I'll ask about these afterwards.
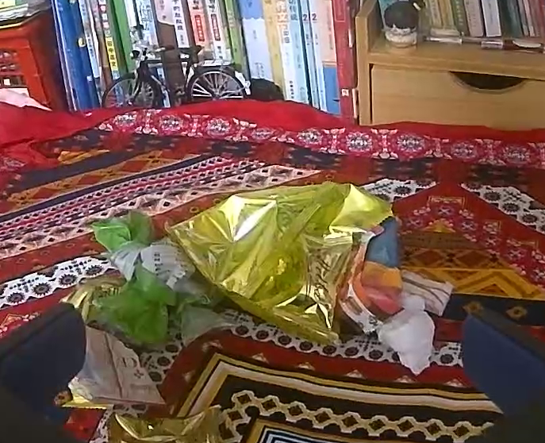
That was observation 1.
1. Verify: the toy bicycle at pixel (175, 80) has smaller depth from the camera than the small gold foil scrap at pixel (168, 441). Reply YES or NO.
NO.
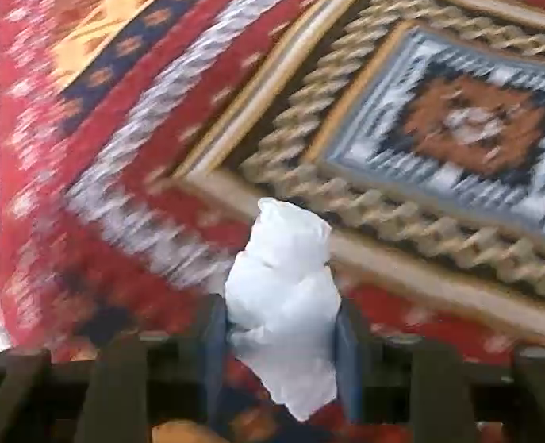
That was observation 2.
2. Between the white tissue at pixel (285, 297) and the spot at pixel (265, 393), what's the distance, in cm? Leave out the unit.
9.1
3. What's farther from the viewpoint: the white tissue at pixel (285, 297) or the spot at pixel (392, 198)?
spot at pixel (392, 198)
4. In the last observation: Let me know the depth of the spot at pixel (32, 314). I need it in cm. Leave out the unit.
26.3
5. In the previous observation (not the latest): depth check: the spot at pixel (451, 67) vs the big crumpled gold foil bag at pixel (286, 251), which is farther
spot at pixel (451, 67)
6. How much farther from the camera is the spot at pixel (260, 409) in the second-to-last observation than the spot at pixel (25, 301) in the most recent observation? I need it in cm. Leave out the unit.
10.6
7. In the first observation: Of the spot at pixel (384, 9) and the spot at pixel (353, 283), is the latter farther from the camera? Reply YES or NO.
NO.
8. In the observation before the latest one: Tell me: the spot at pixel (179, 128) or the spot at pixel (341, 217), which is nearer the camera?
spot at pixel (341, 217)
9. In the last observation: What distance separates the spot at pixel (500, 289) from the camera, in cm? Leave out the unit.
22.5
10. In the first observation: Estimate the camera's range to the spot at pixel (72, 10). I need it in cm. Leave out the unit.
62.5
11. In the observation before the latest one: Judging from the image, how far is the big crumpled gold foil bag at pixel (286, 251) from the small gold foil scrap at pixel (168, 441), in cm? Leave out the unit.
15.8
